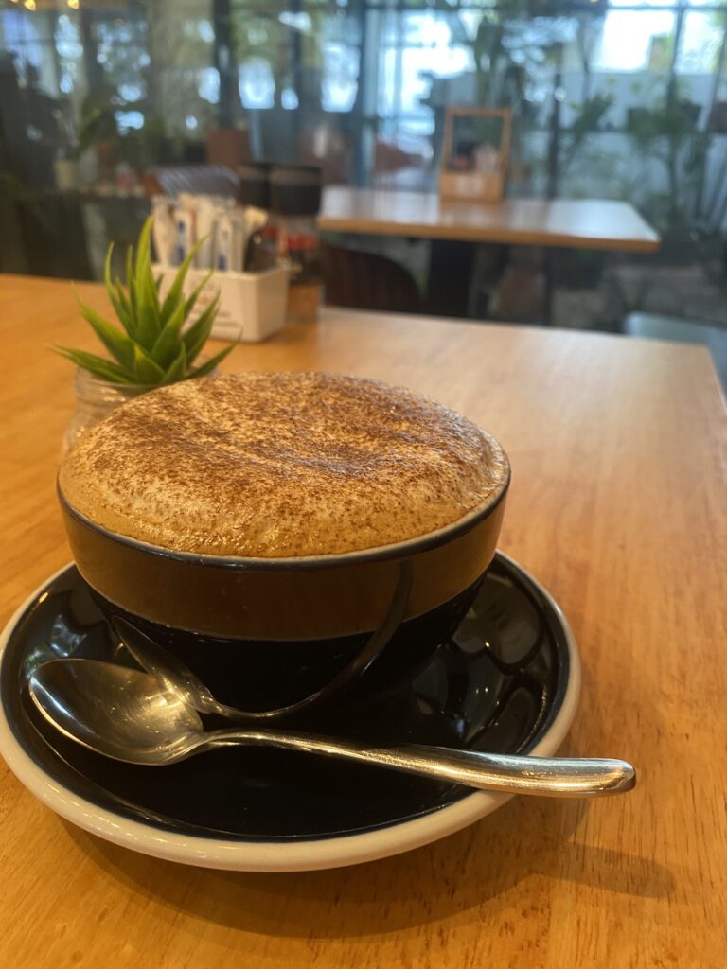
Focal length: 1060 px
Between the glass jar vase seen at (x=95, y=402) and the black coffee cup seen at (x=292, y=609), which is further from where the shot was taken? The glass jar vase
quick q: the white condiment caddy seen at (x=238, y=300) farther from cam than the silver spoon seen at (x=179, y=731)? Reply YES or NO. YES
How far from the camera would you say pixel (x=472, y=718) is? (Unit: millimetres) 289 millimetres
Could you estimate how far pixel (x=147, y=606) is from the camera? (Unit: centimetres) 25.9 centimetres
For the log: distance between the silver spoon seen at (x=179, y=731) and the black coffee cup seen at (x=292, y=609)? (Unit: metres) 0.051 metres
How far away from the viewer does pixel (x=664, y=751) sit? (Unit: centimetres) 30.1 centimetres
